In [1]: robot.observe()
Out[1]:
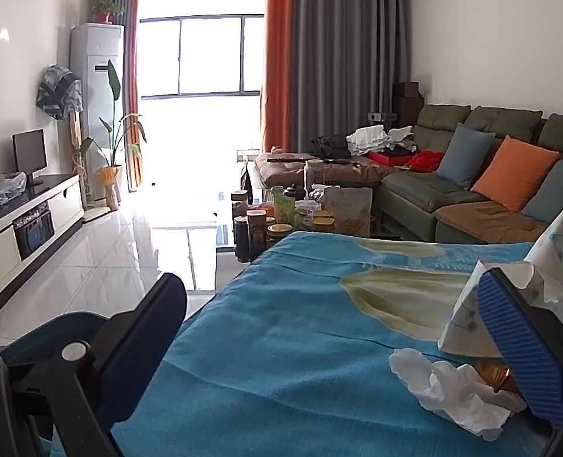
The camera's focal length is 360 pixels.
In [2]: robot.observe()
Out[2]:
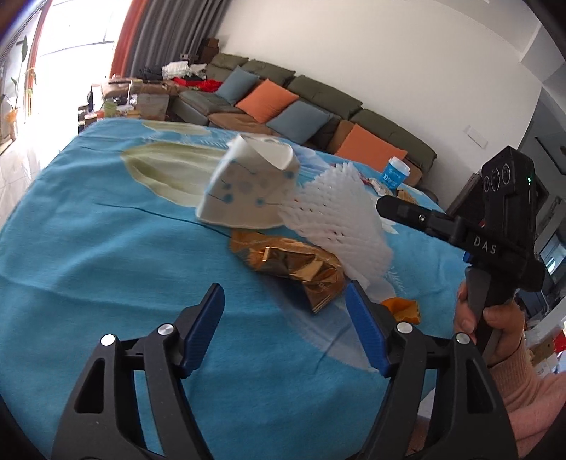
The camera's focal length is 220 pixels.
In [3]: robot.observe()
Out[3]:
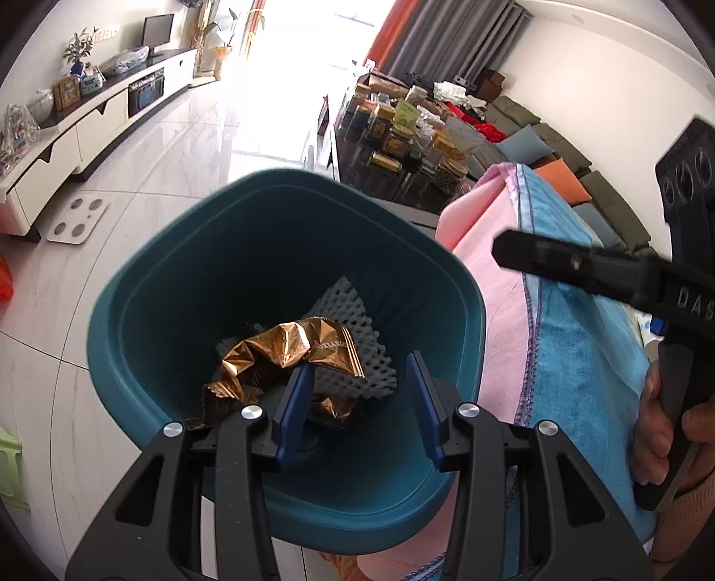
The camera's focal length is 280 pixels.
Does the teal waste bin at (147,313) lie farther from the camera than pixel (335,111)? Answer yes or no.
no

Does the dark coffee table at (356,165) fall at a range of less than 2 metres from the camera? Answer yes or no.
yes

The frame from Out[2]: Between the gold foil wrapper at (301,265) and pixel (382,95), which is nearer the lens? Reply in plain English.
The gold foil wrapper at (301,265), I think.

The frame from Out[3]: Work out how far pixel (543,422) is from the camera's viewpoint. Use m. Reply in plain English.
Estimated at 0.06 metres.

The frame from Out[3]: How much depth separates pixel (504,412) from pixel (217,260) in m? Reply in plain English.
Close to 0.06 metres.

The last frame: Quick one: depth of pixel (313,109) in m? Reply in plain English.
Maybe 1.96 metres.

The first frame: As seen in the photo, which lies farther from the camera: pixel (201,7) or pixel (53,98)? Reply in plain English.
The more distant is pixel (201,7).

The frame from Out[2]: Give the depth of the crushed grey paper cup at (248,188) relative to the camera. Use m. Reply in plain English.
Somewhere near 0.17 metres.

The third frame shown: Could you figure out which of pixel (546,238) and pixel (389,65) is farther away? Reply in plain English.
Pixel (389,65) is further away.

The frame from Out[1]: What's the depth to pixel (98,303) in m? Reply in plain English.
Pixel (98,303) sits about 1.60 metres away.

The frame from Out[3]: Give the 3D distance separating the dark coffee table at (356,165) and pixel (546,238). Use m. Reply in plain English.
I get 0.76 metres.

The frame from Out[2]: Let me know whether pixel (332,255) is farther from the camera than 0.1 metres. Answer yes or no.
yes

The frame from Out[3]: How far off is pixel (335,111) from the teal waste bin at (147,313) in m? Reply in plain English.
~1.29 metres

